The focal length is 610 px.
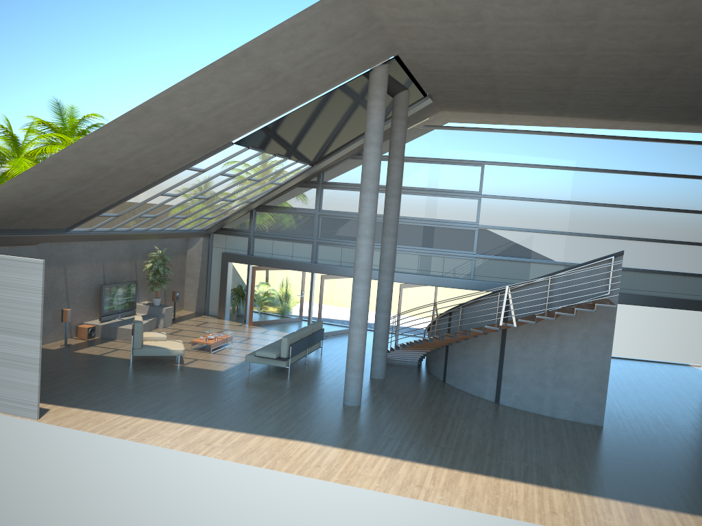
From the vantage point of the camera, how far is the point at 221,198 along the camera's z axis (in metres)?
17.2

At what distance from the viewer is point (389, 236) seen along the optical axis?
47.5ft

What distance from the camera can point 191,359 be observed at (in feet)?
49.7

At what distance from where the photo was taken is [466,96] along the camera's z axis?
1545cm

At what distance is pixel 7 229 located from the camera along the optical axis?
41.1 ft

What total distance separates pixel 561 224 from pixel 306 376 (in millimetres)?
8678

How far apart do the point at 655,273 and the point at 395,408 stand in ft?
31.4

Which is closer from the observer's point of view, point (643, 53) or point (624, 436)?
point (643, 53)

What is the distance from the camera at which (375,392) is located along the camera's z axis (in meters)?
13.6

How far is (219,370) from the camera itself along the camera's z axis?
14352mm

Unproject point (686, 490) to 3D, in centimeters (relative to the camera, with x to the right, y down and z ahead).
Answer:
(532, 362, 964)

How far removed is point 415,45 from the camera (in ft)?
36.8

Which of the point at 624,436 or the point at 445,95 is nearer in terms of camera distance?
the point at 624,436

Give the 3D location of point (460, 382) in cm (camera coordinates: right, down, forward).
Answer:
(258, 283, 1437)

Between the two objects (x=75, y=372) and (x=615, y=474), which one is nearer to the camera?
(x=615, y=474)

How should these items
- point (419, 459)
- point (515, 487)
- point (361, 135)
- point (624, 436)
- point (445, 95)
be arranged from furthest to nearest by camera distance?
point (361, 135)
point (445, 95)
point (624, 436)
point (419, 459)
point (515, 487)

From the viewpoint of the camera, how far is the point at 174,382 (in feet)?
43.2

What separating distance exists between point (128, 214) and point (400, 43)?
7.89 meters

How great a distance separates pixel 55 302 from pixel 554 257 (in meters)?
13.8

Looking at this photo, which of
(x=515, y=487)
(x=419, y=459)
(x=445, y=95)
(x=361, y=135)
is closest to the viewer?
(x=515, y=487)

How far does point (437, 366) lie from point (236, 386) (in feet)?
16.8

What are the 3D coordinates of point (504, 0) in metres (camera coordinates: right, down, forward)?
(2.17, -3.72, 8.59)

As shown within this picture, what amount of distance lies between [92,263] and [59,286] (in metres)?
1.33
